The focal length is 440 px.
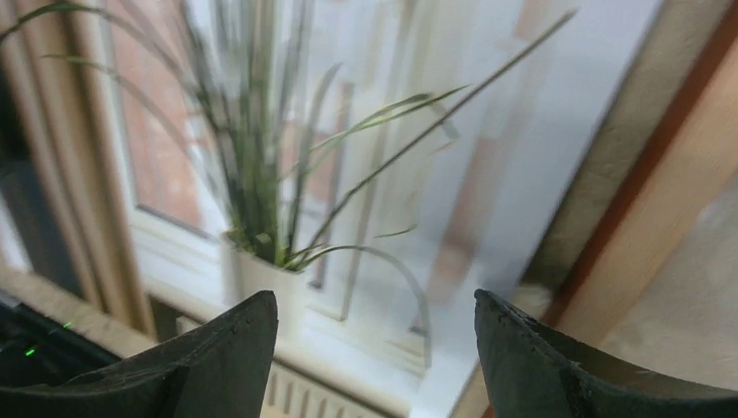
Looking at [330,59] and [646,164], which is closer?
[646,164]

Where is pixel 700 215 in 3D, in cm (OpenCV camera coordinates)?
(9.1, 0.2, 11.7)

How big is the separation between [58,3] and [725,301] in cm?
25.0

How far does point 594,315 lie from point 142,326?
25.7cm

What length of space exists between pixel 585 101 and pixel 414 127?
0.161 feet

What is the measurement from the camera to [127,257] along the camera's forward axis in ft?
0.784

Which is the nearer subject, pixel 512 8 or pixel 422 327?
pixel 512 8

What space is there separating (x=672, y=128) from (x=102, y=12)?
188 millimetres

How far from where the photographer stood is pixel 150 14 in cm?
15.4

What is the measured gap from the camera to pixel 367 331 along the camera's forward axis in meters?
0.196

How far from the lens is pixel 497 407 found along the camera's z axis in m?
0.114

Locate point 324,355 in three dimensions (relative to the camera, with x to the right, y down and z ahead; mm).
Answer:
(-22, 74, 218)

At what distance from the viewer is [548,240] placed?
0.139 metres

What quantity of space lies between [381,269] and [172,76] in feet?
0.348

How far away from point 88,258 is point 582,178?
0.861 ft

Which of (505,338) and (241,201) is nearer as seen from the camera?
(505,338)

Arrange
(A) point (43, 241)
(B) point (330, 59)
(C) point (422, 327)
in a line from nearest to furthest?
(B) point (330, 59) → (C) point (422, 327) → (A) point (43, 241)

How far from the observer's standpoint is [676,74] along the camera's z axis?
10.5 cm

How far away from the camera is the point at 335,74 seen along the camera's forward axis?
0.141 meters

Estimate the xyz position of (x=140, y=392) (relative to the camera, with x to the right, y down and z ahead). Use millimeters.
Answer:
(-34, 27, 64)

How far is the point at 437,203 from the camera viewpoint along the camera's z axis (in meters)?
0.149

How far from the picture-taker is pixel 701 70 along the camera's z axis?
0.102m

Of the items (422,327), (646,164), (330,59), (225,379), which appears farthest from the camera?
(422,327)
